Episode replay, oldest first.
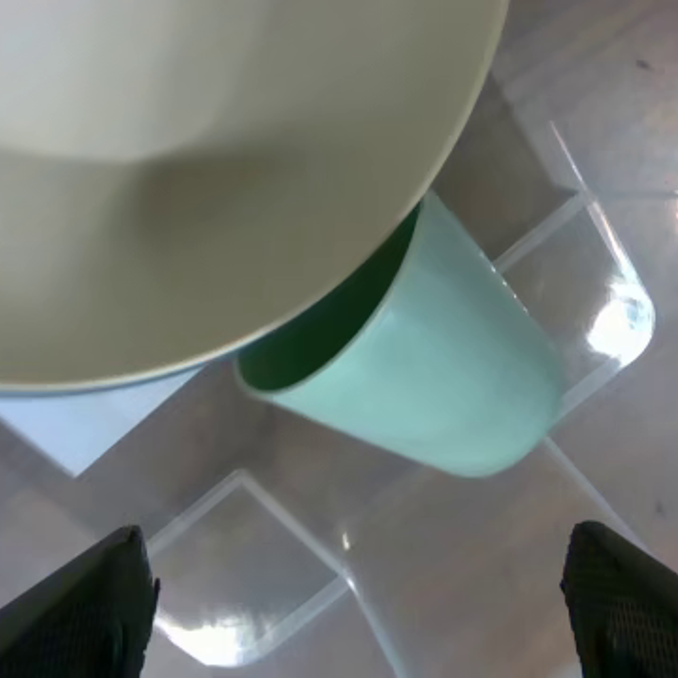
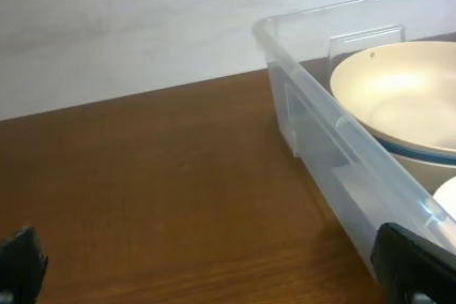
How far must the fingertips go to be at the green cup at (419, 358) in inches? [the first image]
approx. 2.6 inches
